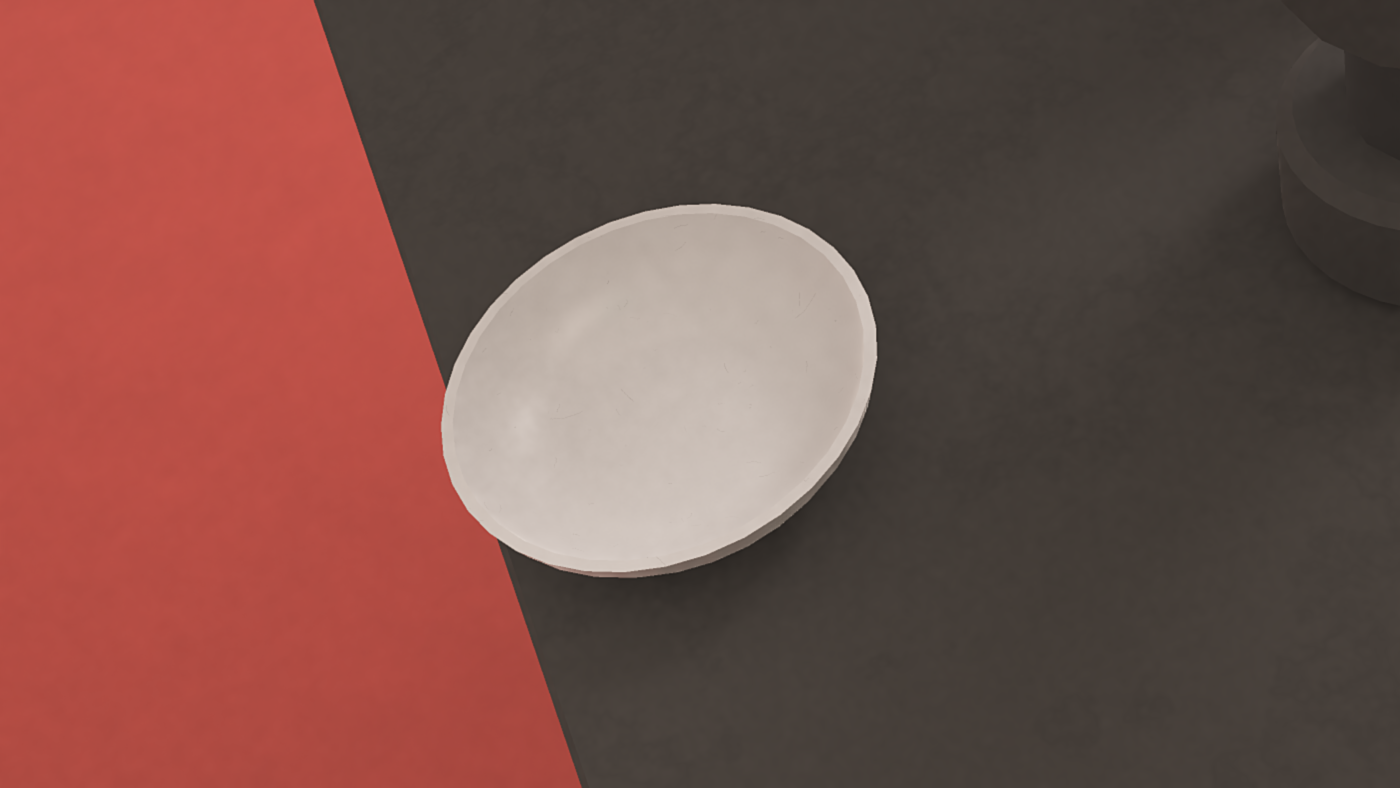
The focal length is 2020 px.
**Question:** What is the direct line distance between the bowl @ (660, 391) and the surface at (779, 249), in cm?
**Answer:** Around 4.7cm.

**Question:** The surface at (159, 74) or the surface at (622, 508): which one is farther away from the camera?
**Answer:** The farther one is the surface at (159, 74).

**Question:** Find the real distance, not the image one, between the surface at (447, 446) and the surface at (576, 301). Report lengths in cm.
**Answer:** approx 5.7cm

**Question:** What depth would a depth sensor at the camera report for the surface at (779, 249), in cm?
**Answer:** The depth is 50.8cm.

